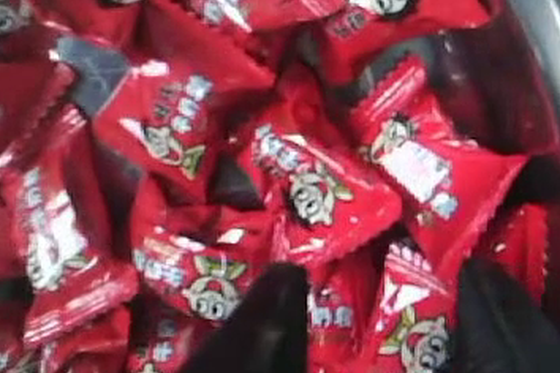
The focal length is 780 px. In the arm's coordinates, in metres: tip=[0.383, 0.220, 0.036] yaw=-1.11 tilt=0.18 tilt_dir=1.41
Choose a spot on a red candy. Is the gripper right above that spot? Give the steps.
Red candy: pixel (454, 180)
Where the gripper would land: (405, 236)
Offset right in the picture ≈ 0.009 m
Offset up in the picture ≈ 0.011 m
Picture right, in the arm's axes = (cos(yaw), sin(yaw)) = (cos(-1.11), sin(-1.11)) = (0.445, -0.896)
Picture up, in the arm's axes = (-sin(yaw), cos(yaw)) = (0.896, 0.445)
Move = offset right · picture right + offset up · picture up = 0.009 · (0.445, -0.896) + 0.011 · (0.896, 0.445) = (0.014, -0.003) m
Target = tip + move = (0.383, 0.220) + (0.014, -0.003) = (0.397, 0.217) m
Length of the move = √(0.014² + (-0.003)²) = 0.014 m
Lined up (within 0.02 m)? 0.014 < 0.02, so yes
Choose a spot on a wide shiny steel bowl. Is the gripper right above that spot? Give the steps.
Wide shiny steel bowl: pixel (513, 79)
Where the gripper would land: (405, 236)
Offset right in the picture ≈ 0.018 m
Offset up in the picture ≈ 0.031 m
Picture right, in the arm's axes = (cos(yaw), sin(yaw)) = (cos(-1.11), sin(-1.11)) = (0.445, -0.896)
Picture up, in the arm's axes = (-sin(yaw), cos(yaw)) = (0.896, 0.445)
Move = offset right · picture right + offset up · picture up = 0.018 · (0.445, -0.896) + 0.031 · (0.896, 0.445) = (0.036, -0.002) m
Target = tip + move = (0.383, 0.220) + (0.036, -0.002) = (0.419, 0.218) m
Length of the move = √(0.036² + (-0.002)²) = 0.036 m
Lined up (within 0.02 m)? 0.036 ≥ 0.02, so no
